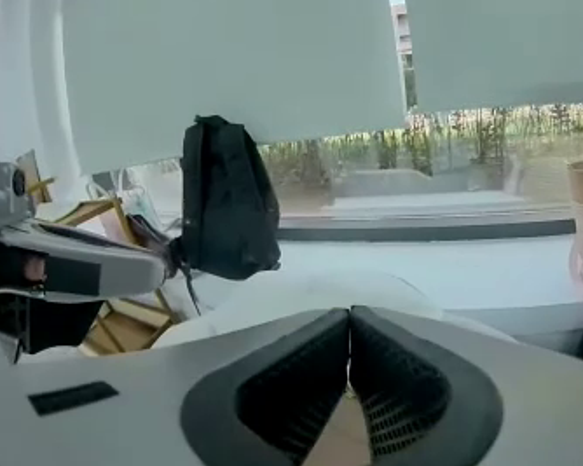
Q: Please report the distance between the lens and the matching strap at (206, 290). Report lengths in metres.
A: 0.915 metres.
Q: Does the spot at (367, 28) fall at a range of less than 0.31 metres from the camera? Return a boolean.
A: False
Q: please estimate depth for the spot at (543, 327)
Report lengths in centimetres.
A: 42.2 centimetres.
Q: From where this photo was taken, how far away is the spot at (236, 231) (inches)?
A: 31.0 inches.
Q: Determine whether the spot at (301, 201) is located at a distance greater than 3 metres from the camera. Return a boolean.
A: False
